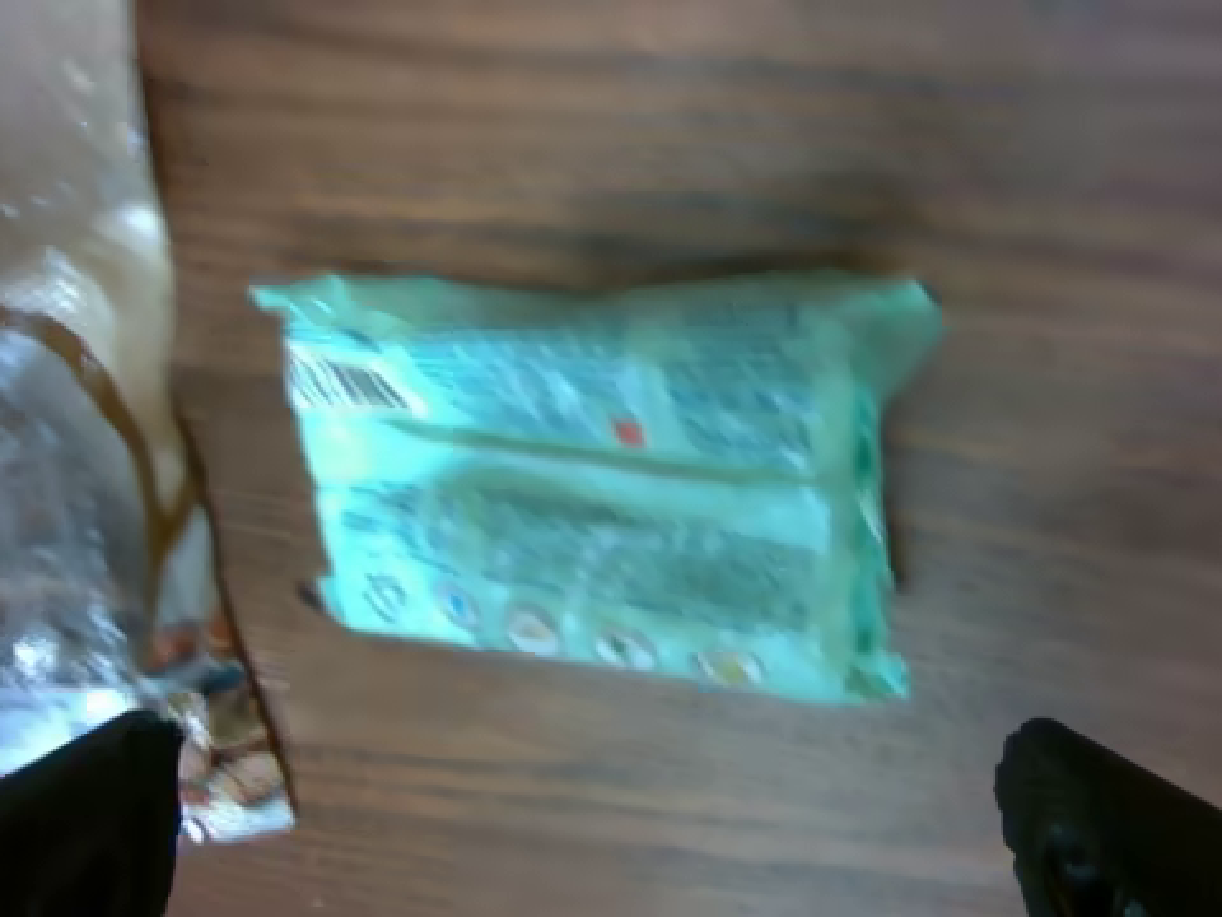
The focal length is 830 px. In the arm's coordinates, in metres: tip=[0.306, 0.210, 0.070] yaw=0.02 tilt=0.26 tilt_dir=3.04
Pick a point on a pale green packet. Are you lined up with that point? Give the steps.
Pale green packet: pixel (596, 457)
Spot straight below the gripper: (685, 553)
Gap right in the picture ≈ -0.017 m
Gap up in the picture ≈ 0.014 m
Picture right, in the arm's axes = (cos(yaw), sin(yaw)) = (cos(0.02), sin(0.02)) = (1.000, 0.020)
Picture up, in the arm's axes = (-sin(yaw), cos(yaw)) = (-0.020, 1.000)
Move = gap right * picture right + gap up * picture up = -0.017 * (1.000, 0.020) + 0.014 * (-0.020, 1.000) = (-0.017, 0.014) m
New position = tip + move = (0.306, 0.210) + (-0.017, 0.014) = (0.289, 0.224) m
Length of the move = sqrt((-0.017)^2 + 0.014^2) = 0.022 m
Lined up (within 0.02 m)? 0.022 >= 0.02, so no
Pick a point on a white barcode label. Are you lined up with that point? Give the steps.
White barcode label: pixel (1, 724)
Spot straight below the gripper: (685, 553)
Gap right in the picture ≈ -0.170 m
Gap up in the picture ≈ -0.075 m
Picture right, in the arm's axes = (cos(yaw), sin(yaw)) = (cos(0.02), sin(0.02)) = (1.000, 0.020)
Picture up, in the arm's axes = (-sin(yaw), cos(yaw)) = (-0.020, 1.000)
Move = gap right * picture right + gap up * picture up = -0.170 * (1.000, 0.020) + (-0.075) * (-0.020, 1.000) = (-0.169, -0.078) m
New position = tip + move = (0.306, 0.210) + (-0.169, -0.078) = (0.137, 0.132) m
Length of the move = sqrt((-0.169)^2 + (-0.078)^2) = 0.186 m
Lined up (within 0.02 m)? 0.186 >= 0.02, so no
